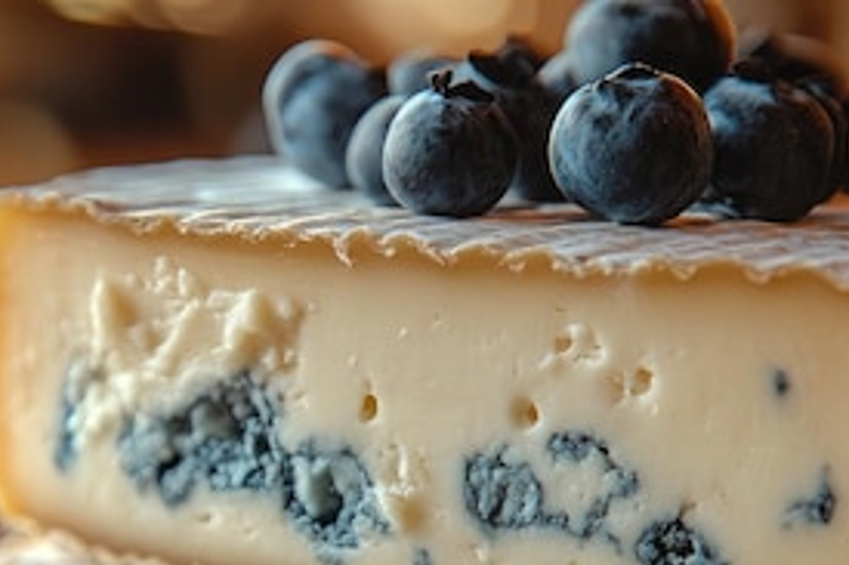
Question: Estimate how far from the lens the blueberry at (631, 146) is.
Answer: Around 12.4 inches.

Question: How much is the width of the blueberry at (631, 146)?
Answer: Approximately 0.6 inches.

